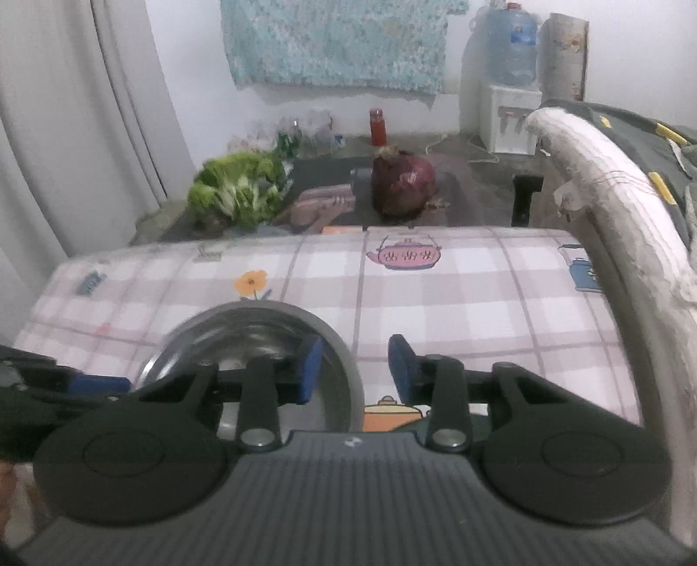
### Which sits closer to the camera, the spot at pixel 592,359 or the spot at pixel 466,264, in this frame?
The spot at pixel 592,359

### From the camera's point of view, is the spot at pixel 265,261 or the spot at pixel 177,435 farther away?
The spot at pixel 265,261

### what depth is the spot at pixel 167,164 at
146.3cm

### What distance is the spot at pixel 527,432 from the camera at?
5.2cm

